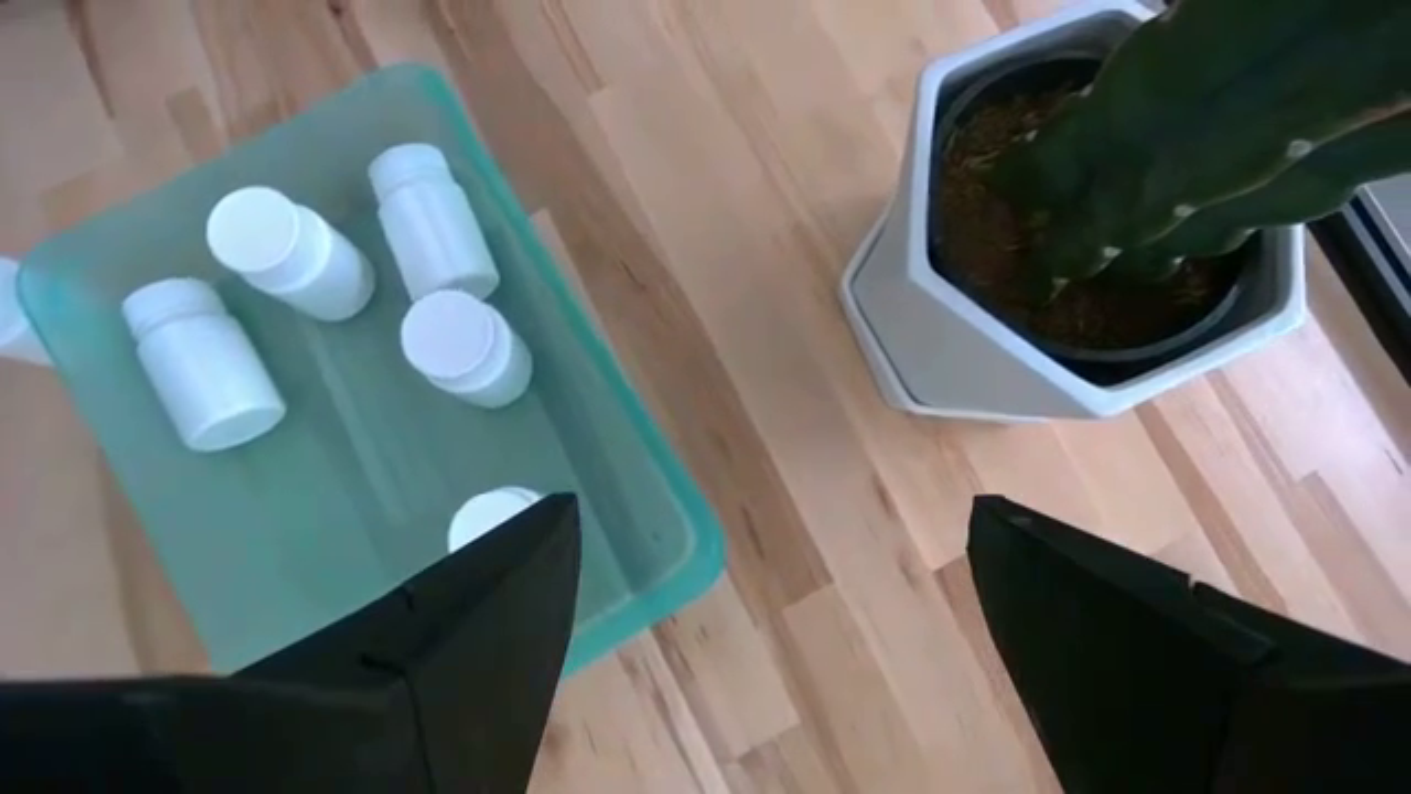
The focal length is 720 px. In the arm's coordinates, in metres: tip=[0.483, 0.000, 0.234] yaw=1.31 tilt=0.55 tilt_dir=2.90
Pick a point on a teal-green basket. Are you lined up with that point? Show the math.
Teal-green basket: at (296, 521)
Spot straight below the gripper: (746, 529)
Gap right in the picture ≈ -0.212 m
Gap up in the picture ≈ 0.002 m
Picture right, in the arm's axes = (cos(yaw), sin(yaw)) = (cos(1.31), sin(1.31)) = (0.258, 0.966)
Picture up, in the arm's axes = (-sin(yaw), cos(yaw)) = (-0.966, 0.258)
Move = gap right × picture right + gap up × picture up = -0.212 × (0.258, 0.966) + 0.002 × (-0.966, 0.258) = (-0.057, -0.204) m
Goal = tip + move = (0.483, 0.000) + (-0.057, -0.204) = (0.426, -0.204) m
Length of the move = √((-0.057)² + (-0.204)²) = 0.212 m
Lined up (within 0.02 m)? 0.212 ≥ 0.02, so no
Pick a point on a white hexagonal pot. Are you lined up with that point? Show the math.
White hexagonal pot: at (957, 367)
Spot straight below the gripper: (746, 529)
Gap right in the picture ≈ 0.076 m
Gap up in the picture ≈ 0.059 m
Picture right, in the arm's axes = (cos(yaw), sin(yaw)) = (cos(1.31), sin(1.31)) = (0.258, 0.966)
Picture up, in the arm's axes = (-sin(yaw), cos(yaw)) = (-0.966, 0.258)
Move = gap right × picture right + gap up × picture up = 0.076 × (0.258, 0.966) + 0.059 × (-0.966, 0.258) = (-0.037, 0.089) m
Goal = tip + move = (0.483, 0.000) + (-0.037, 0.089) = (0.446, 0.089) m
Length of the move = √((-0.037)² + 0.089²) = 0.096 m
Lined up (within 0.02 m)? 0.096 ≥ 0.02, so no
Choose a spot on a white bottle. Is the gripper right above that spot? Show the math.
White bottle: at (276, 243)
Spot straight below the gripper: (746, 529)
Gap right in the picture ≈ -0.189 m
Gap up in the picture ≈ 0.109 m
Picture right, in the arm's axes = (cos(yaw), sin(yaw)) = (cos(1.31), sin(1.31)) = (0.258, 0.966)
Picture up, in the arm's axes = (-sin(yaw), cos(yaw)) = (-0.966, 0.258)
Move = gap right × picture right + gap up × picture up = -0.189 × (0.258, 0.966) + 0.109 × (-0.966, 0.258) = (-0.154, -0.154) m
Goal = tip + move = (0.483, 0.000) + (-0.154, -0.154) = (0.329, -0.154) m
Length of the move = √((-0.154)² + (-0.154)²) = 0.218 m
Lined up (within 0.02 m)? 0.218 ≥ 0.02, so no
